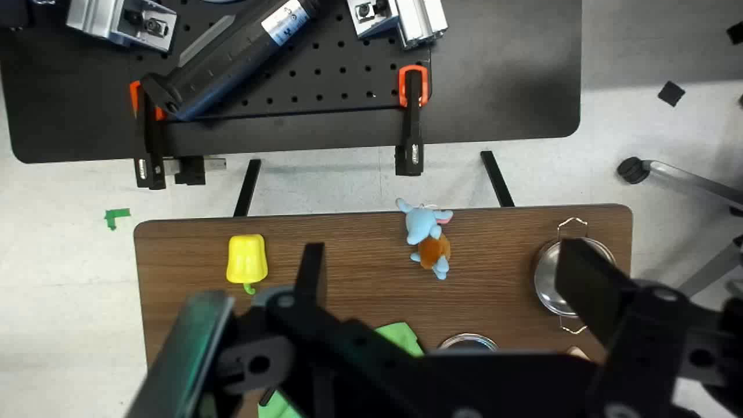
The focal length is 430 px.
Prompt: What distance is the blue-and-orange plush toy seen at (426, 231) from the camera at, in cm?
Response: Roughly 52.1 cm.

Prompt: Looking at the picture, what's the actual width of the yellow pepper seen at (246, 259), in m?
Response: I'd put it at 0.049 m.

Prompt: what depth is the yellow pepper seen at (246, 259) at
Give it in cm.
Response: Its depth is about 51.8 cm.

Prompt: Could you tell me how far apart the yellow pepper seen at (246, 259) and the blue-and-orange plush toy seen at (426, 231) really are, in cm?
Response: Best guess: 22.2 cm.

